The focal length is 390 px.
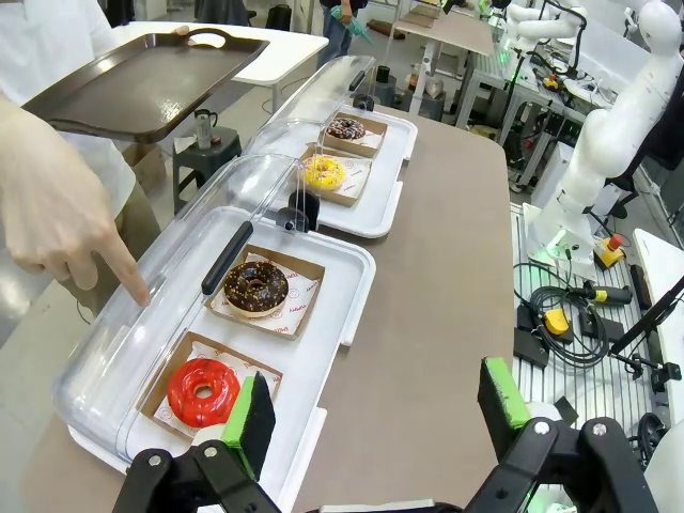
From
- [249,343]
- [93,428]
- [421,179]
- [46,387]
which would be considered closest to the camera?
[93,428]

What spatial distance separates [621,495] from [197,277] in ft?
1.18

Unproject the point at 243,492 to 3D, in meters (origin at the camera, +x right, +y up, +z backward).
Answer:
(-0.025, -0.059, -0.084)

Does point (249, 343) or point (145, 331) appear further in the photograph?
point (249, 343)

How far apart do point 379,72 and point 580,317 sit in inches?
82.36

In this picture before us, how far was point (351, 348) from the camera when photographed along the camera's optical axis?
541 mm

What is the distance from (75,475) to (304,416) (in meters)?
0.32

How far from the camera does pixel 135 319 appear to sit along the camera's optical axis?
0.33 meters

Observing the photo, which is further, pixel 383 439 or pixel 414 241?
pixel 414 241

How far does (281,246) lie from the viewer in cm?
63.3

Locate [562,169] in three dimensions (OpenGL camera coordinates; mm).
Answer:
(1267, 526, -1925)

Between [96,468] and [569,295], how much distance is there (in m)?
1.00

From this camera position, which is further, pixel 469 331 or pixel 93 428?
pixel 469 331

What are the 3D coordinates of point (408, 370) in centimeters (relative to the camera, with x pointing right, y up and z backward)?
(9.6, -15.4, -53.0)

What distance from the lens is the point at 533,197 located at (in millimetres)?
2269

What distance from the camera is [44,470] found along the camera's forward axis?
340 millimetres

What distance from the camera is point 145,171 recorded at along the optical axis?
6.446 feet

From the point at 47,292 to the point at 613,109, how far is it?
87.43 inches

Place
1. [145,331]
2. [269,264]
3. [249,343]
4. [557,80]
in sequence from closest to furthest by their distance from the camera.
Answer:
1. [145,331]
2. [249,343]
3. [269,264]
4. [557,80]

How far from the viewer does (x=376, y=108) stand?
1.03m

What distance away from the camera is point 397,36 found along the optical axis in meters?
4.68

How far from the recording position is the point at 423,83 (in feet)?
7.05

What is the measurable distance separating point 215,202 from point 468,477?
0.47 m
